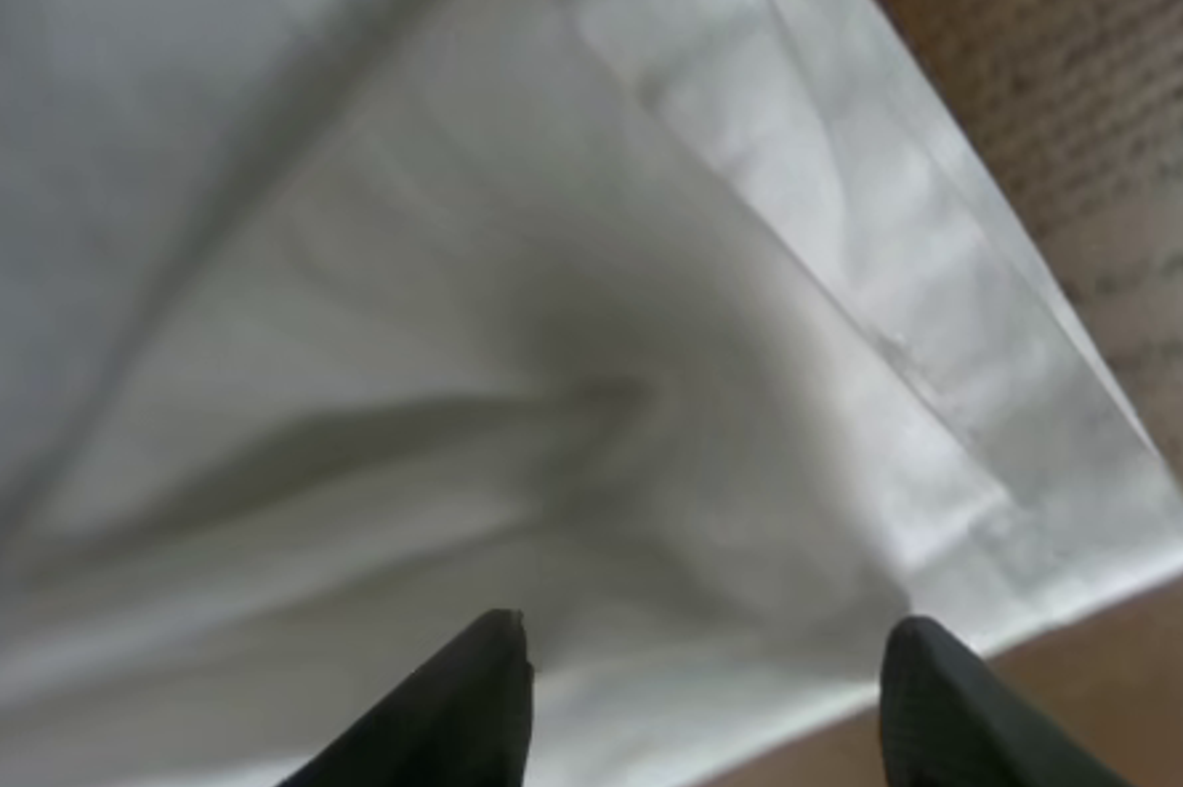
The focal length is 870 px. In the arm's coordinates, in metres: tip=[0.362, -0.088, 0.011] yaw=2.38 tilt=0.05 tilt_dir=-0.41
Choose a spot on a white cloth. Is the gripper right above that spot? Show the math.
White cloth: at (615, 357)
Going straight down, the gripper lands at: (711, 539)
Error right in the image ~ -0.011 m
Error up in the image ~ 0.026 m
Image right, in the arm's axes = (cos(yaw), sin(yaw)) = (cos(2.38), sin(2.38)) = (-0.724, 0.690)
Image up, in the arm's axes = (-sin(yaw), cos(yaw)) = (-0.690, -0.724)
Move = error right * image right + error up * image up = -0.011 * (-0.724, 0.690) + 0.026 * (-0.690, -0.724) = (-0.010, -0.026) m
Target = tip + move = (0.362, -0.088) + (-0.010, -0.026) = (0.352, -0.114) m
Distance to move = sqrt((-0.010)**2 + (-0.026)**2) = 0.028 m
Lined up (within 0.02 m)? 0.028 >= 0.02, so no
